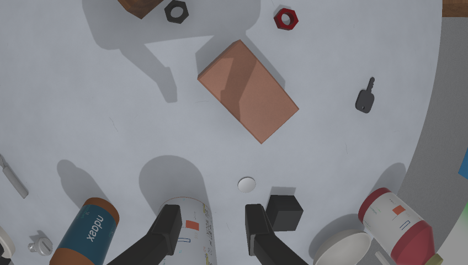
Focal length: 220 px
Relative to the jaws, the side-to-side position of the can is 1 inch left.
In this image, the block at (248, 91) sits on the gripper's right.
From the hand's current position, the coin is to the right.
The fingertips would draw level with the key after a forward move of 5 inches.
